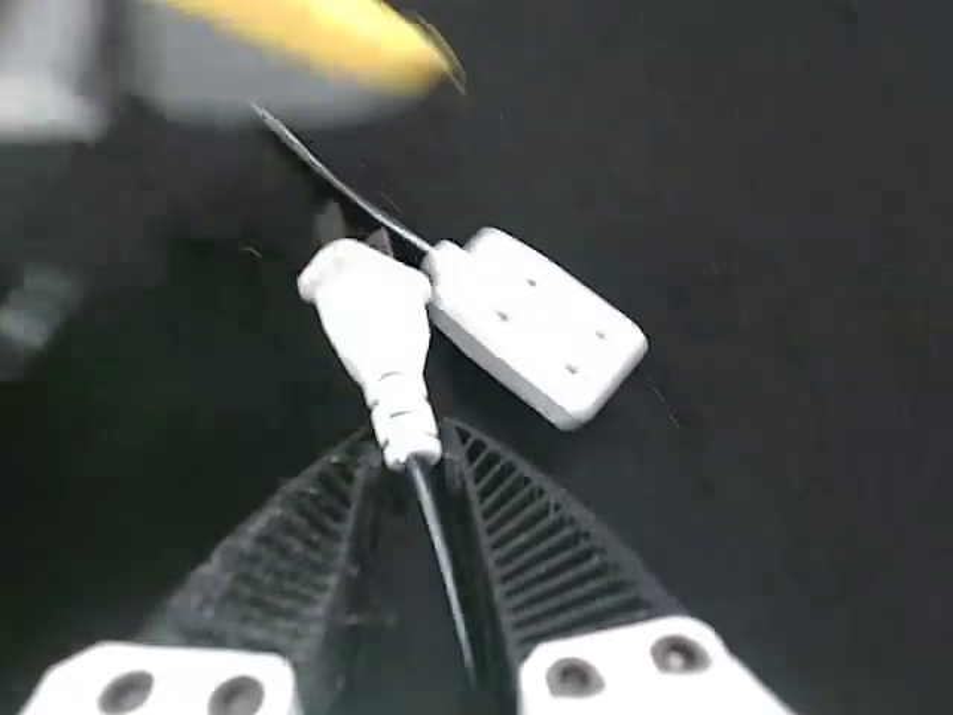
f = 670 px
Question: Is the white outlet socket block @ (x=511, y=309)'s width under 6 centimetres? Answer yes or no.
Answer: yes

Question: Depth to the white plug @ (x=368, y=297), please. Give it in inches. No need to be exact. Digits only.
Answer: 5

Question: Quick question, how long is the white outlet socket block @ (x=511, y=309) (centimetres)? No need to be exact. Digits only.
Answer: 6

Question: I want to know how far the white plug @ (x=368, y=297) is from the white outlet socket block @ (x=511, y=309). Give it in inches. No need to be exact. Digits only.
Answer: 2

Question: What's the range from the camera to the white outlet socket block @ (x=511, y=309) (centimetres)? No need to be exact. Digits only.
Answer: 17

